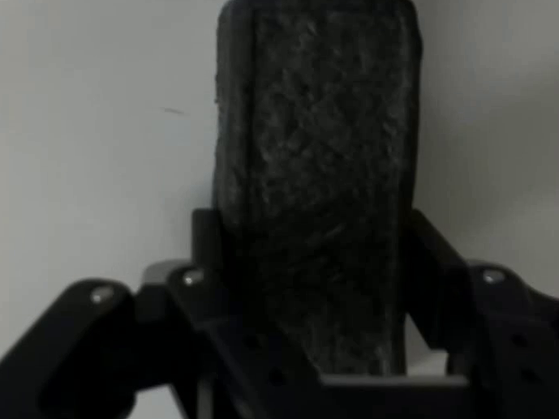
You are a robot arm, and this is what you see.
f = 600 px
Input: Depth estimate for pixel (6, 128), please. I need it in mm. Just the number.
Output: 157
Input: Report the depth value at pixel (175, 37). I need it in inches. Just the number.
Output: 6.4
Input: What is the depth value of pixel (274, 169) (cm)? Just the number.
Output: 14.6
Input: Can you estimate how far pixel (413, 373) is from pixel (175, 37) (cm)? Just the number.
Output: 12.6
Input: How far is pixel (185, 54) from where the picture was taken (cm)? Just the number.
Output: 16.4
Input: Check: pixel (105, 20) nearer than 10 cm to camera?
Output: no
